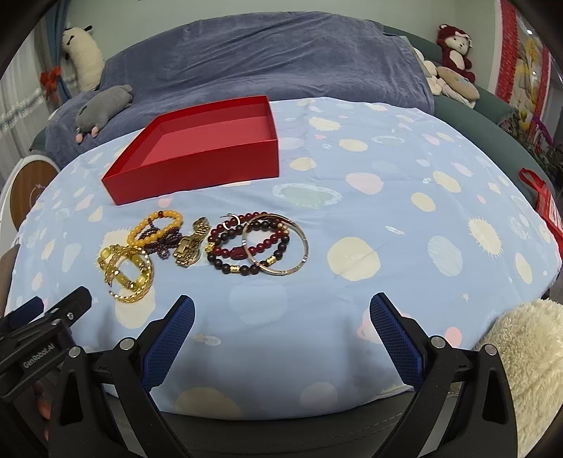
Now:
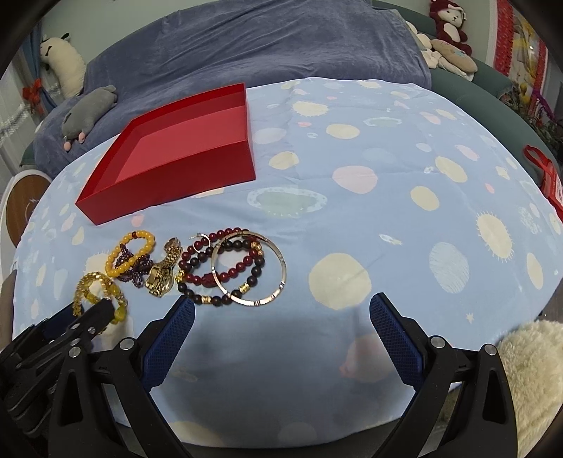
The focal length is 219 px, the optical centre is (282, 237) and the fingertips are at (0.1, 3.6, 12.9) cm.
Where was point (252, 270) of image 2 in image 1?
[279, 245]
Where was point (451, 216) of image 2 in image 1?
[446, 217]
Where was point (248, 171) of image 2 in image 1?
[274, 168]
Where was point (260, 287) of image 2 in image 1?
[284, 260]
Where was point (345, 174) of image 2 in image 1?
[356, 178]
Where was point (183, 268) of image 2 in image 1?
[213, 241]
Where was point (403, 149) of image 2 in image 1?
[406, 163]
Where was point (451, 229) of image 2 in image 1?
[446, 227]
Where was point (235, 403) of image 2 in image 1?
[258, 365]
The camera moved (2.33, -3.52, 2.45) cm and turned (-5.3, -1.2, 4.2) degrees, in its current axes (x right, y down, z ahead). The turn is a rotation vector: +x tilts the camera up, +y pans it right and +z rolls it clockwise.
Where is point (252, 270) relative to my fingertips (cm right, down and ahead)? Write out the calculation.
Match in image 1: (279, 245)
Lens distortion: small
With the camera's turn undone = (279, 245) rotated by (5.3, 1.2, -4.2) degrees = (283, 225)
Disparity in y = 225 - 270 = -45 px
Pixels from centre = 225 - 237 = -12 px
Depth = (focal length * move down - pixels from centre * move ahead) / disparity = (219 * (-3.52) - (-12) * 2.45) / (-45) = (-770.88 - (-29.4)) / (-45) = -741.48 / (-45) = 16.5 cm
Right of the camera = (x - centre x) * depth / focal length = (252 - 282) * 16.5 / 219 = -2.3 cm
Down from the camera = (y - centre y) * depth / focal length = (270 - 237) * 16.5 / 219 = 2.5 cm
From the fingertips = (right, down, depth) - fingertips = (-2.3, 2.5, 16.5) - (0.1, 3.6, 12.9) = (-2.4, -1.1, 3.6) cm
Would closing now pinch that exact spot? no
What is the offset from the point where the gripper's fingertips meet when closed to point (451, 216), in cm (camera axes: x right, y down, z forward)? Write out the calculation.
Match in image 1: (446, 217)
Lens distortion: too large to triangulate
Depth by eye: about 17.5 cm
Right of the camera: about 17.4 cm
Down from the camera: about -2.2 cm
From the fingertips = (right, down, depth) - fingertips = (17.4, -2.2, 17.5) - (0.1, 3.6, 12.9) = (17.3, -5.8, 4.6) cm
Would closing now pinch that exact spot? no
